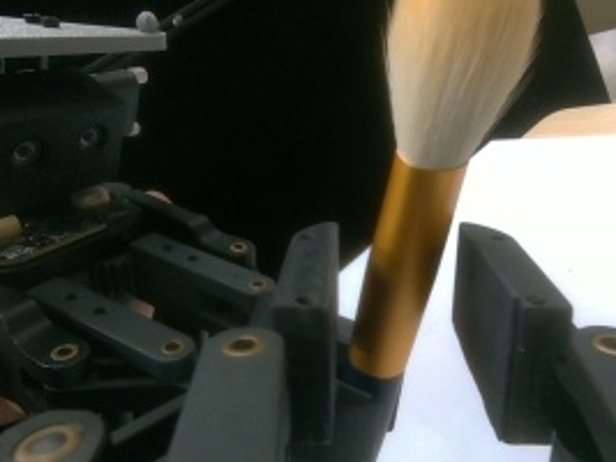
Looking through the camera, the spot at x=158, y=444 is about 2.5 inches away.
The straight-line distance between the spot at x=478, y=437 and the spot at x=158, y=444 is 9.2 inches.
The difference in camera distance, the spot at x=589, y=287 minus the spot at x=93, y=373, is 7.0 inches.
